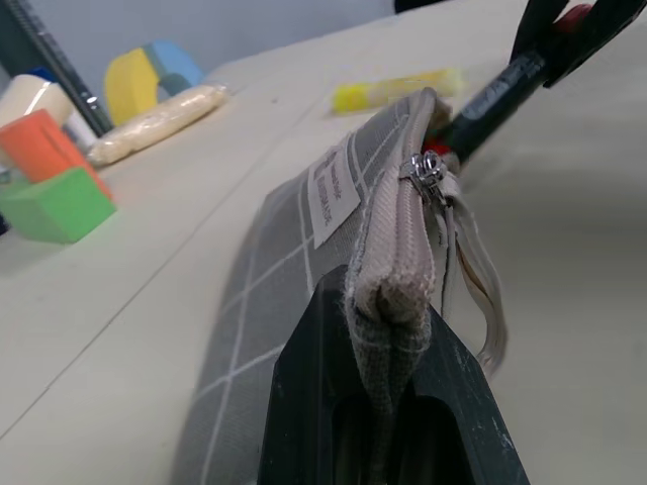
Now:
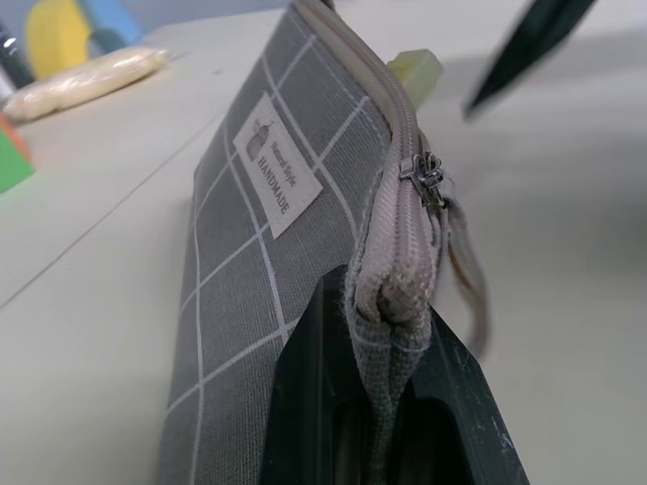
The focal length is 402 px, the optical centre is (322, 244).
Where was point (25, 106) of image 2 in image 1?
[106, 151]
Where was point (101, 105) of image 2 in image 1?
[170, 144]
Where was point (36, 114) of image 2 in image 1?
[115, 158]
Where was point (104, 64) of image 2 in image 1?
[172, 105]
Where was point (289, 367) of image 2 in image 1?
on the gripper
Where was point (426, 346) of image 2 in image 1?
on the gripper
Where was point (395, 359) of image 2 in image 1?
on the gripper
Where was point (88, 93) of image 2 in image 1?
[158, 134]
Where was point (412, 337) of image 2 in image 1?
on the gripper
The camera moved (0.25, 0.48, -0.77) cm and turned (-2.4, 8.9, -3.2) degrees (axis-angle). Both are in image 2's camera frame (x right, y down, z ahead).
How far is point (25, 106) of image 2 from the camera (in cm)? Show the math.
Match in image 1: (106, 151)
Lens distortion: small
Corrected for the turn = (106, 151) rotated by (2.4, -8.9, 3.2) degrees = (21, 107)
Shift in x = 21 - 25 = -4 px, too small to triangulate
Depth ~ 46.3 cm
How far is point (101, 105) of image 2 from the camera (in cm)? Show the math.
Match in image 1: (170, 144)
Lens distortion: small
Corrected for the turn = (170, 144) rotated by (2.4, -8.9, 3.2) degrees = (98, 107)
Shift in x = 98 - 101 = -3 px, too small to triangulate
Depth ~ 47.3 cm
